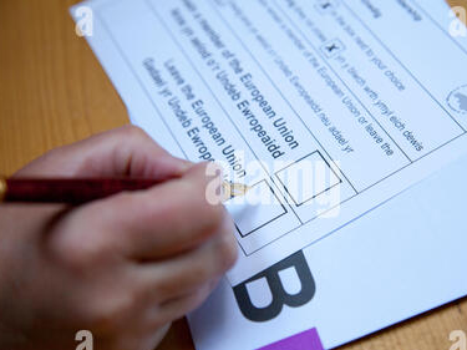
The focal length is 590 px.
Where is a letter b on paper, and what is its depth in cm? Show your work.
Position in the image: (277, 289)
Edges: (240, 310), (309, 269)
Size in pixels = sqrt((309 - 240)^2 + (310 - 269)^2) = 80 px
Actual size: about 3.0 cm
Distance = focal length * actual size / size in pixels = 590 * 3.0 / 80 = 22.1 cm
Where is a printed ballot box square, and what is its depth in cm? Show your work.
Position in the image: (308, 178)
Edges: (283, 186), (333, 170)
Size in pixels = sqrt((333 - 283)^2 + (186 - 170)^2) = 52 px
Actual size: about 2.1 cm
Distance = focal length * actual size / size in pixels = 590 * 2.1 / 52 = 23.8 cm
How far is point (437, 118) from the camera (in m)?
0.242
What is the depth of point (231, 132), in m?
0.251
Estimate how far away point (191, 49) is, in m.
0.279
